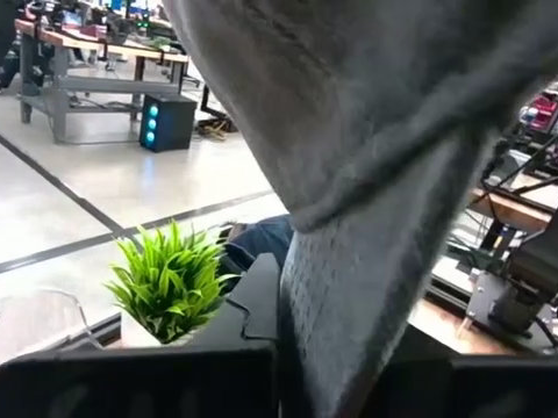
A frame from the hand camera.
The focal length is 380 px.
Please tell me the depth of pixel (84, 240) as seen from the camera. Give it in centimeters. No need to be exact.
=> 222 centimeters
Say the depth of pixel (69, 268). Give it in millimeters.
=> 1968 millimeters
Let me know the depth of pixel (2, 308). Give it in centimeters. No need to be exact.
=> 29 centimeters
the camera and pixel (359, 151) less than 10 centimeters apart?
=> yes
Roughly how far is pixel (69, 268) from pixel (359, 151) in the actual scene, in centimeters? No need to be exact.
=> 225 centimeters
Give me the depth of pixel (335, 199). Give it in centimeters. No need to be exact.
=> 6 centimeters
